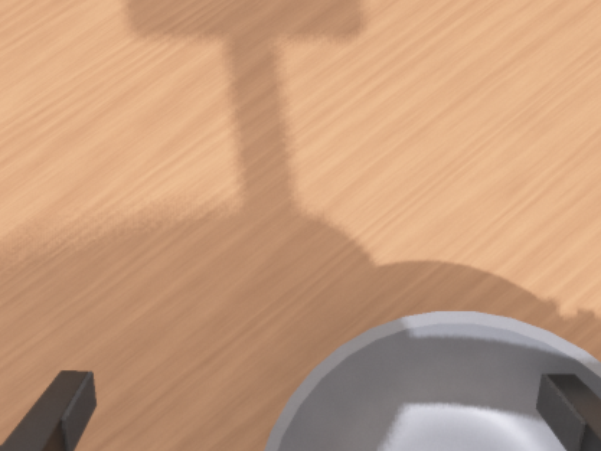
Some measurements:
What's the camera depth reading for the bowl near (440, 450)?
1) 26.2 centimetres
2) 14.7 centimetres
2
what's the gap in depth from the point at (492, 337) to the point at (420, 128)
1) 8.8 centimetres
2) 4.1 centimetres
2
In this picture, how far from the camera is the point at (558, 54)?
1) 18.5 centimetres
2) 8.7 centimetres
1
Is the gap between the camera and the point at (229, 402) smaller than 20 centimetres?
1) No
2) Yes
2
